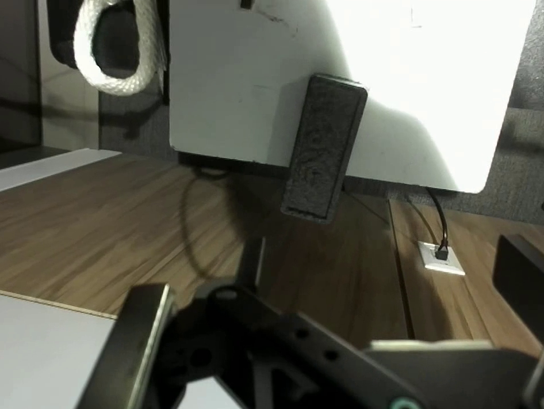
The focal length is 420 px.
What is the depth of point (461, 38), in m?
0.344
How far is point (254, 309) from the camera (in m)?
0.106
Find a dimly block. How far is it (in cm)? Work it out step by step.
Location: (334, 95)
Opposite edges: (304, 218), (340, 79)
Apparent span = √((340 - 304)² + (218 - 79)²) = 144 px
Actual span ≈ 12.9 cm
Depth = focal length · actual span / apparent span = 420 · 12.9 / 144 = 37.6 cm
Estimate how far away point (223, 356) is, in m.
0.116
